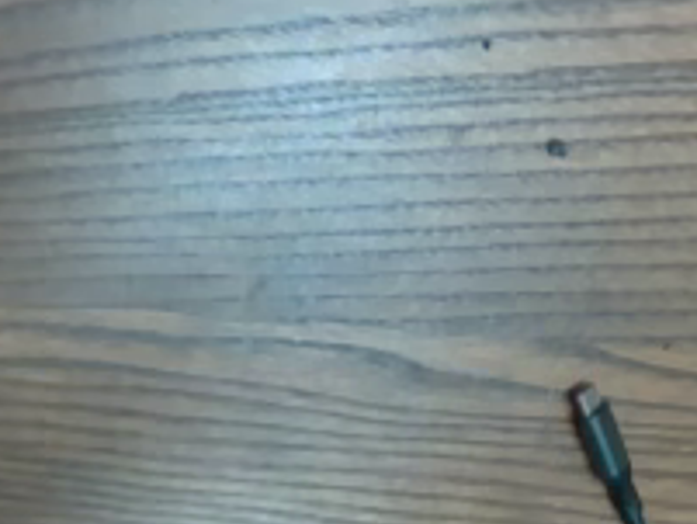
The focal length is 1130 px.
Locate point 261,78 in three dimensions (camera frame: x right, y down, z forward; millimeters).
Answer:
(-25, -51, 316)

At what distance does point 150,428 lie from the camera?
1.033 ft

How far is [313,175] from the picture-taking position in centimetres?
32.1

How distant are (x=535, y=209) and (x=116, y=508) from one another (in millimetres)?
149

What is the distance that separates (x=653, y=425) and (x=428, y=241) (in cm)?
9.2

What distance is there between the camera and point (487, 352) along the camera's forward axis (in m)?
0.34

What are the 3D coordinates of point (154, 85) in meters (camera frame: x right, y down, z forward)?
(-0.054, -0.048, 0.309)

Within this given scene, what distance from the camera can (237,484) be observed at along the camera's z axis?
32.1cm

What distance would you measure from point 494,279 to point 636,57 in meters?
0.08

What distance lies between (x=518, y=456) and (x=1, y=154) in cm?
17.3

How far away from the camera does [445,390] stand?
0.33 m

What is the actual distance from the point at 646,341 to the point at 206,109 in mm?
149

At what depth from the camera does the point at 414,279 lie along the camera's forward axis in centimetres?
33.0

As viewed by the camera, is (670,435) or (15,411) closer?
(15,411)

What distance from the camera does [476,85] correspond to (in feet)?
1.08

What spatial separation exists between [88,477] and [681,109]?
8.04 inches

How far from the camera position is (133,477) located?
314 millimetres

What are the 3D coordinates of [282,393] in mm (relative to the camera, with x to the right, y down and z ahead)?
(-19, 38, 323)

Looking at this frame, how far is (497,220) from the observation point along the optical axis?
33.4 cm

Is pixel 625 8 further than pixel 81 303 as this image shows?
Yes
